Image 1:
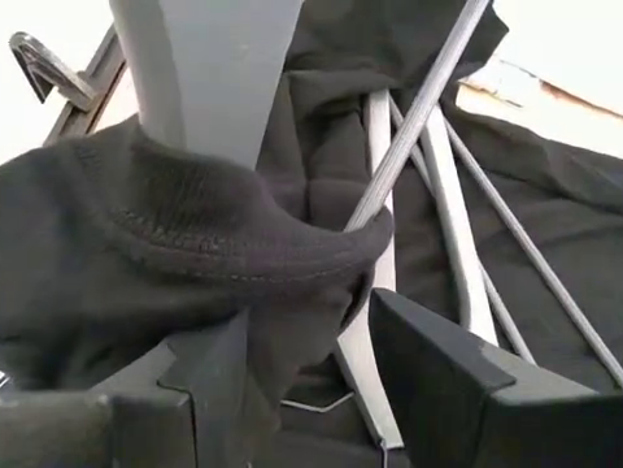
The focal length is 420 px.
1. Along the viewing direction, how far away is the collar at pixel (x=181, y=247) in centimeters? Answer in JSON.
{"estimate_cm": 7.9}
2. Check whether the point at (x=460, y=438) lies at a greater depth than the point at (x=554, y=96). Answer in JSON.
{"estimate": false}
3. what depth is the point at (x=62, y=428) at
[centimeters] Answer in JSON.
{"estimate_cm": 3.3}
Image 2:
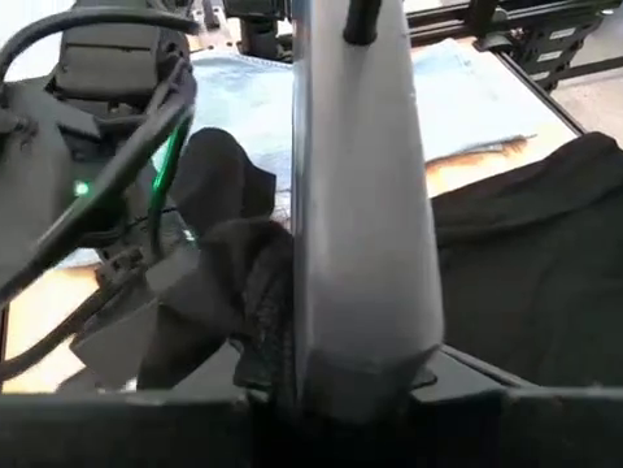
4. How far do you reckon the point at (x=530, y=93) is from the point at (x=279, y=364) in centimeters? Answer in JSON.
{"estimate_cm": 69.2}
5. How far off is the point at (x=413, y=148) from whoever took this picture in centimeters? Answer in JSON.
{"estimate_cm": 6.3}
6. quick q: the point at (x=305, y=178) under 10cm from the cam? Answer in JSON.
{"estimate": true}
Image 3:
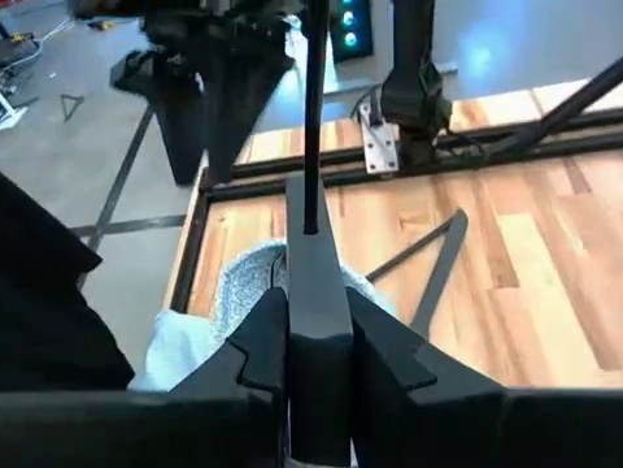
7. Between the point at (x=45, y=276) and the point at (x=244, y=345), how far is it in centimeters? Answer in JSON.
{"estimate_cm": 53.4}
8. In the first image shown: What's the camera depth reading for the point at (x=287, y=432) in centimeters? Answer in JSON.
{"estimate_cm": 27.5}
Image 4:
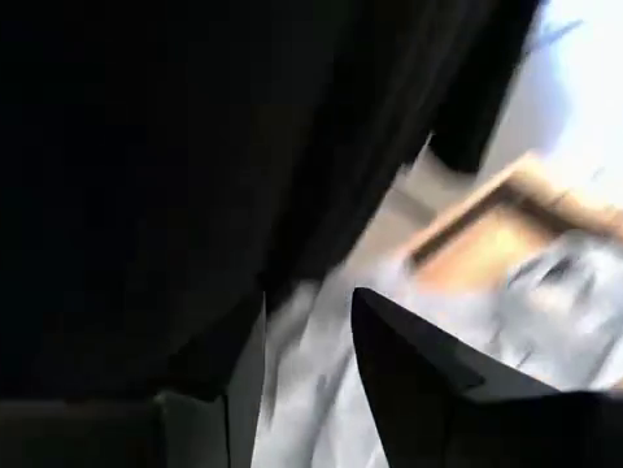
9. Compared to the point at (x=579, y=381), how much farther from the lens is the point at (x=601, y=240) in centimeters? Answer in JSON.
{"estimate_cm": 20.0}
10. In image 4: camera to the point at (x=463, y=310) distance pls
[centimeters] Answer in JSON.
{"estimate_cm": 57.3}
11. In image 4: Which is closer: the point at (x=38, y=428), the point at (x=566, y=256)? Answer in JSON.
{"estimate": "point at (x=38, y=428)"}
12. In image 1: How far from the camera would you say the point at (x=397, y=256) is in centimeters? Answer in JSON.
{"estimate_cm": 34.2}
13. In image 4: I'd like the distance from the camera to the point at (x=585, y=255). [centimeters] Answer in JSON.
{"estimate_cm": 65.3}
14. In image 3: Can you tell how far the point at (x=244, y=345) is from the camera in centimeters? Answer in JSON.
{"estimate_cm": 7.1}
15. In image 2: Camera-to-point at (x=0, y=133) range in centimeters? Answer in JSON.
{"estimate_cm": 17.9}
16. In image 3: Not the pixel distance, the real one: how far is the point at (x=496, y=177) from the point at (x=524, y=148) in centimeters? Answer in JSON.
{"estimate_cm": 5.9}
